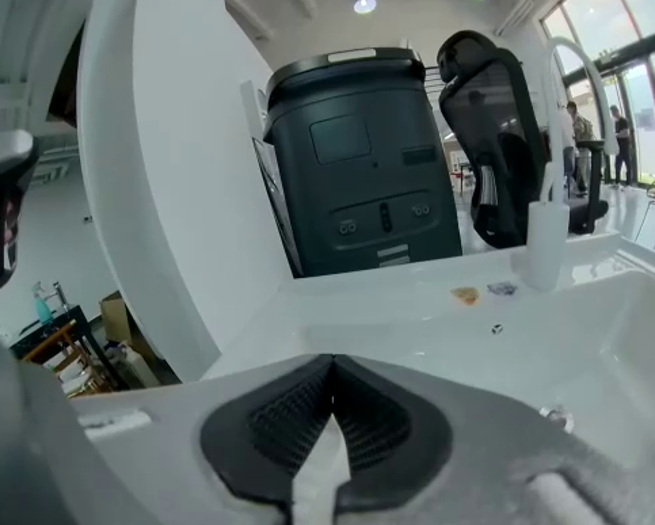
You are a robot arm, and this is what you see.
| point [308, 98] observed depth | 18.5 inches |
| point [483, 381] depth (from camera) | 7.6 inches |
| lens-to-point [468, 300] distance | 9.5 inches |
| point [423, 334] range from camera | 9.6 inches |
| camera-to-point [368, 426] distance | 3.0 inches |
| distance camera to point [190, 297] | 8.6 inches |
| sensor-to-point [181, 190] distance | 8.3 inches |
